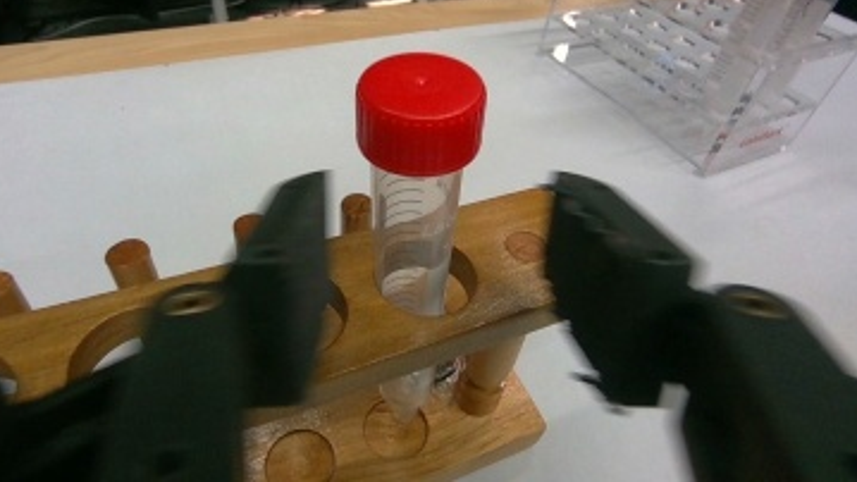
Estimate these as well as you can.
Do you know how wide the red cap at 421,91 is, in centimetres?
1.6 cm
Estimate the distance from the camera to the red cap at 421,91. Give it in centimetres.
6.6 cm
